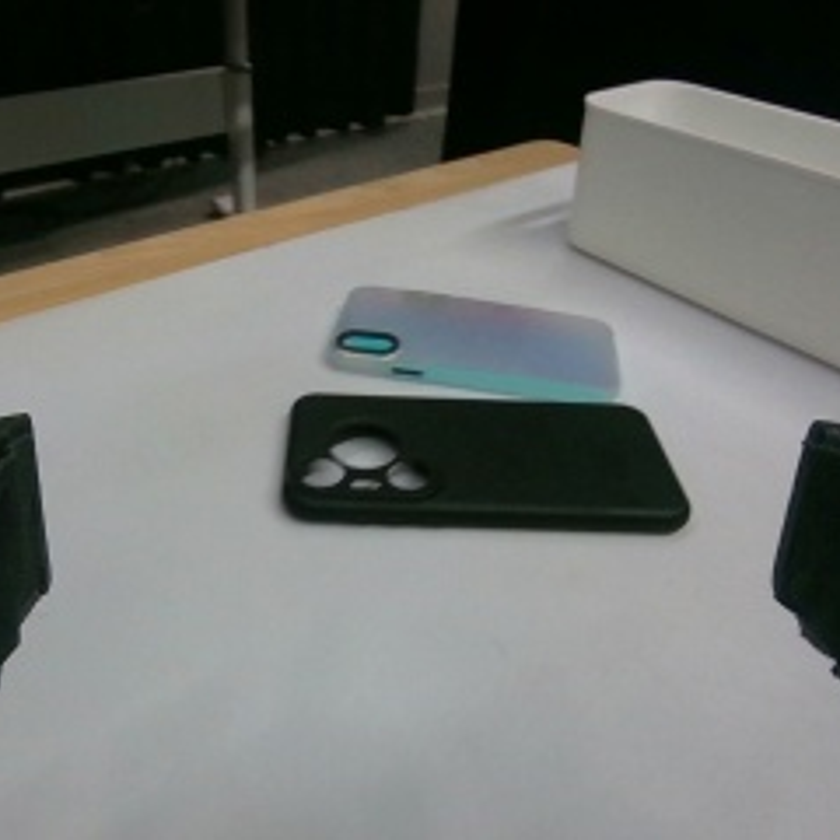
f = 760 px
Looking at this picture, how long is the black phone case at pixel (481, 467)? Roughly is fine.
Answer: roughly 161 millimetres
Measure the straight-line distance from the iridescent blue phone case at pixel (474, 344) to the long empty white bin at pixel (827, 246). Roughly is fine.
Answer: roughly 181 millimetres
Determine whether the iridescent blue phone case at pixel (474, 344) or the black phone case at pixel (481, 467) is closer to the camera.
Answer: the black phone case
